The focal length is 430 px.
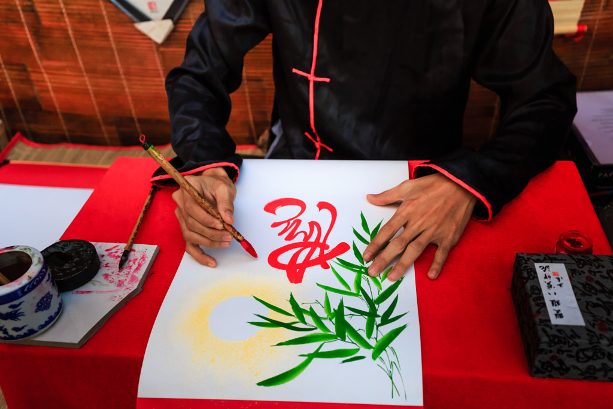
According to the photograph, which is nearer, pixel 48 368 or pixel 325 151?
pixel 48 368

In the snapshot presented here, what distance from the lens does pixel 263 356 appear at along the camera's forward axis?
57 centimetres

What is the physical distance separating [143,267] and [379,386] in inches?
16.3

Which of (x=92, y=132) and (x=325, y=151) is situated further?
(x=92, y=132)

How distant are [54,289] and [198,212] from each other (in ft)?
0.77

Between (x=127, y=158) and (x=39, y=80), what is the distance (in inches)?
38.0

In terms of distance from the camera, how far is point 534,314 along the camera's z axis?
54cm

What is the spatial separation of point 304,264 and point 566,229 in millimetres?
463

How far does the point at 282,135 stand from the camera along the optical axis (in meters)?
1.16

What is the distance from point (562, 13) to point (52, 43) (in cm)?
172

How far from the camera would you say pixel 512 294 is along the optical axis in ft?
2.08

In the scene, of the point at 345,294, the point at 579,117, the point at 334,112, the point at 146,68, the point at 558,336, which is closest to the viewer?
the point at 558,336

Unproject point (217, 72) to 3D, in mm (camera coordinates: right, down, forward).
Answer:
(-208, -306, 996)

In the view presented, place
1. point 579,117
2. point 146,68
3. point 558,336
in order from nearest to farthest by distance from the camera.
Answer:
point 558,336
point 579,117
point 146,68

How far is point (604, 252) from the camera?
0.70 meters

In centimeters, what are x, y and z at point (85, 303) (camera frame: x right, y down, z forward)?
(-33, 15, 64)

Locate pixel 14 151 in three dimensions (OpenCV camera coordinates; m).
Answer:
(-1.10, -0.20, 1.61)

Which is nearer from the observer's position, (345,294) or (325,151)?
(345,294)

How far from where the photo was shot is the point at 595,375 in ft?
1.72

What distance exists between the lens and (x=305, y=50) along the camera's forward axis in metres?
0.96

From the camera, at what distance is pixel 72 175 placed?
1419 mm

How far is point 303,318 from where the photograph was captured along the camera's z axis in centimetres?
61

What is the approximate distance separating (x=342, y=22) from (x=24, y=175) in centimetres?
116
